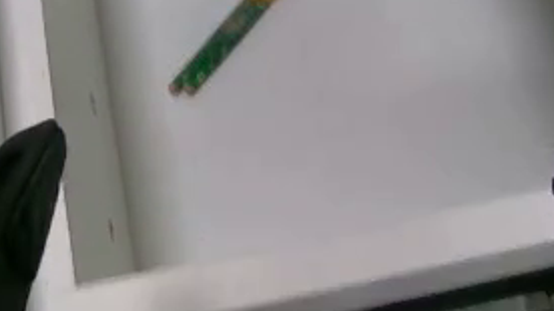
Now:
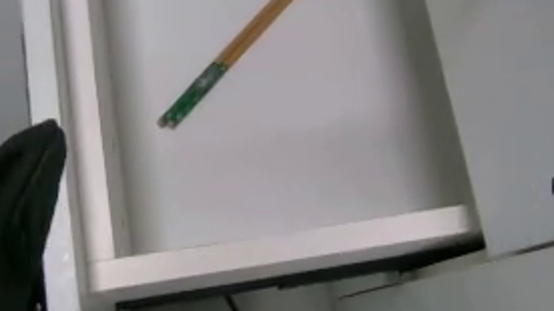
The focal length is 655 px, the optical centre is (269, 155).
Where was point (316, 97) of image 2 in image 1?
[400, 36]
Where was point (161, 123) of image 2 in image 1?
[174, 88]
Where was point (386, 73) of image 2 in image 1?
out of view
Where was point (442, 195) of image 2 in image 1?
out of view
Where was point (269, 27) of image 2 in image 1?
out of view
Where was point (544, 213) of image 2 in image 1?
out of view
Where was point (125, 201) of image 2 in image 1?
[124, 204]
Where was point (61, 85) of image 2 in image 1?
out of view
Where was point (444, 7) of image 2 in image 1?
out of view
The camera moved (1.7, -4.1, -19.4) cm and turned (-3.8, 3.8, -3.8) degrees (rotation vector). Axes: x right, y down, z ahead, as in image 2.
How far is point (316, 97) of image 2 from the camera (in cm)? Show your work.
Same point in image 1: (400, 36)
Lens distortion: small
Without the rotation = (400, 36) rotated by (3.8, -3.8, 3.8) degrees = (366, 0)
Shift in y = 0 - 97 = -97 px
Pixels from centre = 0 - 155 = -155 px
Depth = (focal length * move down - pixels from centre * move ahead) / shift = (655 * (-4.1) - (-155) * (-19.4)) / (-97) = (-2685.5 - 3007) / (-97) = -5692.5 / (-97) = 58.7 cm
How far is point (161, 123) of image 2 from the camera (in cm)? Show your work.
Same point in image 1: (174, 88)
Lens distortion: small
Without the rotation = (174, 88) rotated by (3.8, -3.8, 3.8) degrees = (134, 35)
Shift in y = 35 - 123 = -88 px
Pixels from centre = 35 - 155 = -120 px
Depth = (focal length * move down - pixels from centre * move ahead) / shift = (655 * (-4.1) - (-120) * (-19.4)) / (-88) = (-2685.5 - 2328) / (-88) = -5013.5 / (-88) = 57.0 cm
